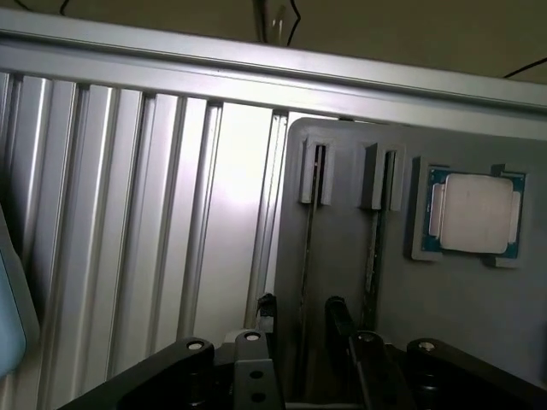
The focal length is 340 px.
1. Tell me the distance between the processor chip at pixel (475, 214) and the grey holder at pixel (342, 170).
7.5cm
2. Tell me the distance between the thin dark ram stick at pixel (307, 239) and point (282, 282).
2.9cm
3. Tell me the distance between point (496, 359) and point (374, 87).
17.6cm
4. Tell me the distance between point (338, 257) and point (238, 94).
11.2cm
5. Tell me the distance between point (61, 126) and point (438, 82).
22.9cm
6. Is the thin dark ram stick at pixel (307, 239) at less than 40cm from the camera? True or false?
true
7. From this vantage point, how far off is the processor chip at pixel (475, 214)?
18.0cm
